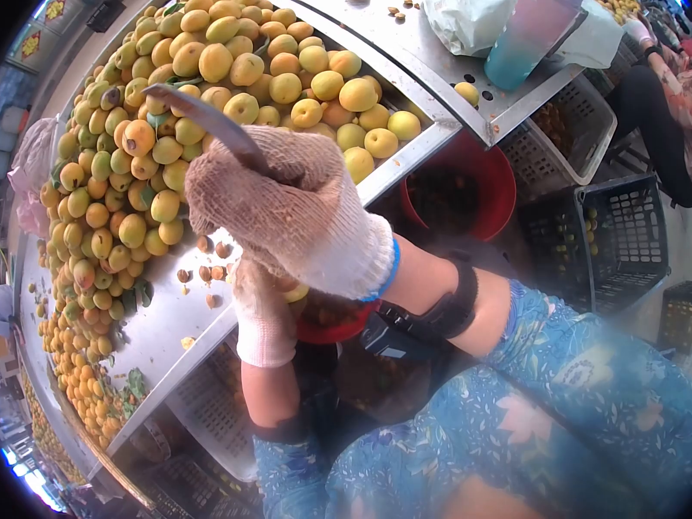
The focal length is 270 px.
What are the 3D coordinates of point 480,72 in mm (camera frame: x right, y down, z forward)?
(212, -303, 314)

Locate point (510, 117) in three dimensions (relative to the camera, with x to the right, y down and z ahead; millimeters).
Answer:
(212, -187, 266)

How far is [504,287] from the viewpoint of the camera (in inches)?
7.61

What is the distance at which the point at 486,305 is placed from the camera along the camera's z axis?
181 millimetres

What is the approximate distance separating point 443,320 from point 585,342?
12.8 centimetres

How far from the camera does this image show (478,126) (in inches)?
10.60

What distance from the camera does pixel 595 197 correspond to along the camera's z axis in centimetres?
60.9

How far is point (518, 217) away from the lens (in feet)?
2.318

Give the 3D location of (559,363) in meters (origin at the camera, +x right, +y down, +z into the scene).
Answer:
(0.169, 0.085, 0.151)

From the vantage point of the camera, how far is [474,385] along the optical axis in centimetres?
21.5

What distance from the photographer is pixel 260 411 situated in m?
0.224

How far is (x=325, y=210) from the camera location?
112 millimetres

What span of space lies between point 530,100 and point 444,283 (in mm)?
315

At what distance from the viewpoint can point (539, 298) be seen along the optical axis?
194 mm
